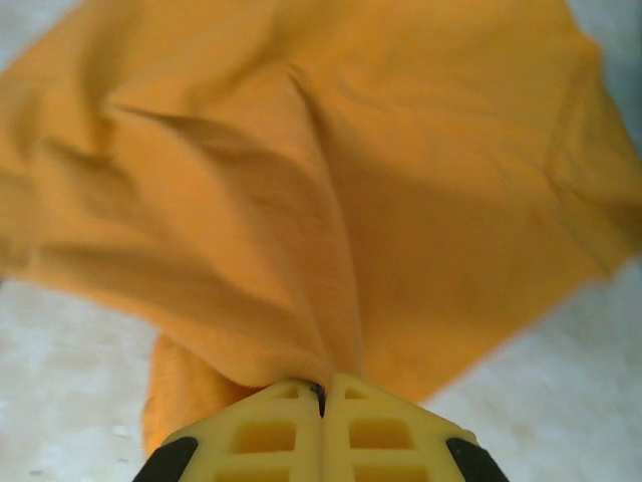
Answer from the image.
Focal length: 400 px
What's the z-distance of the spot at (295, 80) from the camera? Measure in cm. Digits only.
28.7
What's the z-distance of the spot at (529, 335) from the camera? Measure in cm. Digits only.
25.6
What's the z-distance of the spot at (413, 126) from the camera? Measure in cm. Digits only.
28.4
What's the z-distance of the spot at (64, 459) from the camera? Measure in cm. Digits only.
23.1
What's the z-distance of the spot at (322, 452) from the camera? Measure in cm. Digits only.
6.0
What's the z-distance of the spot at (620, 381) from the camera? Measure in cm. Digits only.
24.8
